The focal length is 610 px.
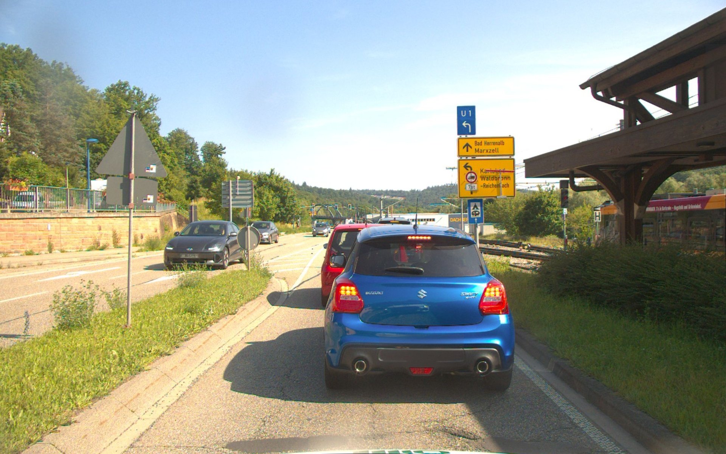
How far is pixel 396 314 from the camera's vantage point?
5232 mm

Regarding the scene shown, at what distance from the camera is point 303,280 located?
15.9 metres

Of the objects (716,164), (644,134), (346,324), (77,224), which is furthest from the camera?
(77,224)

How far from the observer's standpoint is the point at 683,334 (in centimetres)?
735

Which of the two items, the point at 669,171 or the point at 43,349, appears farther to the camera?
the point at 669,171

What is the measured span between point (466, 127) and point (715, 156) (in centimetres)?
873

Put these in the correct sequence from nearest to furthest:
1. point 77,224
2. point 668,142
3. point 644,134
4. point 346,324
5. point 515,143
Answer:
point 346,324
point 668,142
point 644,134
point 515,143
point 77,224

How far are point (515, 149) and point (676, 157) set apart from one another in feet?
26.0

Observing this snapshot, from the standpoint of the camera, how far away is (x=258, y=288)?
12079mm

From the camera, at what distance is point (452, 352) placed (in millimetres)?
5144

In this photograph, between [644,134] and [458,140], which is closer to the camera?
[644,134]

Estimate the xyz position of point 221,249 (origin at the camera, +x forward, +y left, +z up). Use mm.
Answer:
(19254, 4640, -770)

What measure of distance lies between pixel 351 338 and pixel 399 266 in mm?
1542

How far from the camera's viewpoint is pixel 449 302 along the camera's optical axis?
5.23 m

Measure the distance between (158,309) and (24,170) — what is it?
64.0m

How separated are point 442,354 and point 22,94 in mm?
80425

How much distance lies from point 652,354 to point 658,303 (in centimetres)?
254

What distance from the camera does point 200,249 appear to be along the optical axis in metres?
19.0

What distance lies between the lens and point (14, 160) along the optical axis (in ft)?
208

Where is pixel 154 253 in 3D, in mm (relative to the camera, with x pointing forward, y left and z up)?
(27514, 9664, -1296)

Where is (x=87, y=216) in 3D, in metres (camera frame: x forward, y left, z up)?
(27.56, 12.71, 0.30)

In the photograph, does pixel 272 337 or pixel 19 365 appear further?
pixel 272 337

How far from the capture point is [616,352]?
20.8 feet
